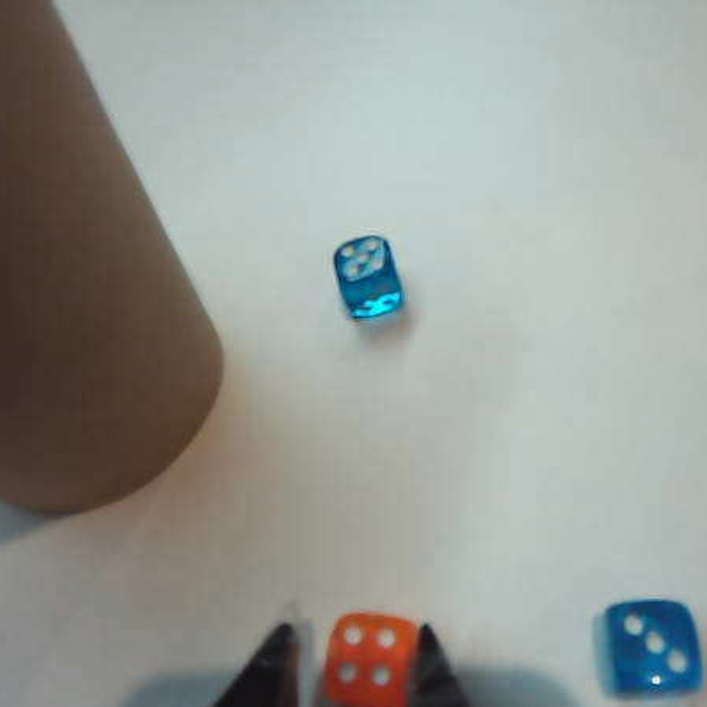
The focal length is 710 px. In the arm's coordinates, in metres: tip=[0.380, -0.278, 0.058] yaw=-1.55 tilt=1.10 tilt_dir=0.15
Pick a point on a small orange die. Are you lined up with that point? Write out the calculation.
Small orange die: pixel (369, 660)
Where the gripper would land if it went straight down: (366, 662)
Error right in the image ≈ 0.000 m
Error up in the image ≈ 0.001 m
Image right, in the arm's axes = (cos(yaw), sin(yaw)) = (cos(-1.55), sin(-1.55)) = (0.021, -1.000)
Image up, in the arm's axes = (-sin(yaw), cos(yaw)) = (1.000, 0.021)
Move = error right × image right + error up × image up = 0.000 × (0.021, -1.000) + 0.001 × (1.000, 0.021) = (0.001, 0.000) m
New position = tip + move = (0.380, -0.278) + (0.001, 0.000) = (0.381, -0.278) m
Length of the move = √(0.001² + 0.000²) = 0.001 m
Lined up (within 0.02 m)? 0.001 < 0.02, so yes
